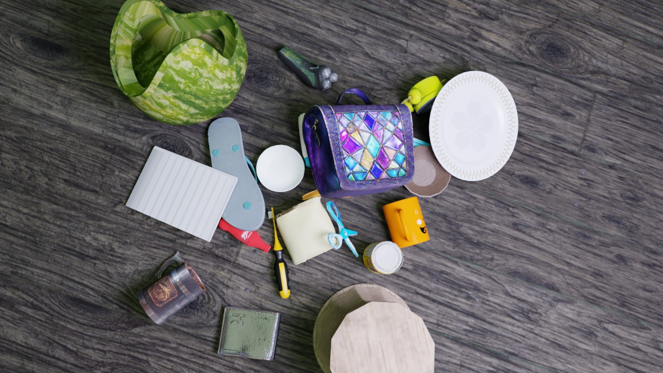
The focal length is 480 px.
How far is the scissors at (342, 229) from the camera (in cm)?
99.4
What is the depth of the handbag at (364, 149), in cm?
98.9
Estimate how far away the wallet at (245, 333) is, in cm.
98.9
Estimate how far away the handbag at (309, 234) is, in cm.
100.6
